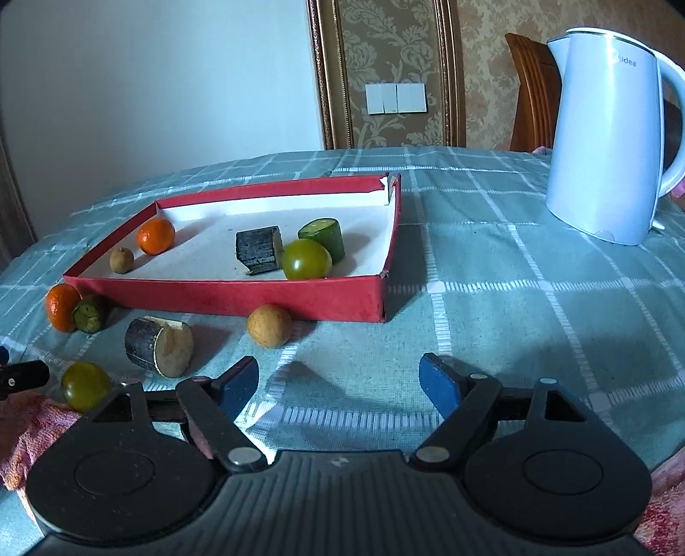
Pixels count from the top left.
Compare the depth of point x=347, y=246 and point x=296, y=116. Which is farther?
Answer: point x=296, y=116
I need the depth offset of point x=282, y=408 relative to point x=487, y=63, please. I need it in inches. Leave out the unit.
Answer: -24.1
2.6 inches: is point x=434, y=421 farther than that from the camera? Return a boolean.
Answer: true
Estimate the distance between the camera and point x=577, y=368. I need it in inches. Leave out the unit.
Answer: 5.6
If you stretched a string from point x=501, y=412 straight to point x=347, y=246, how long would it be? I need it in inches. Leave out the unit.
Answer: 8.2
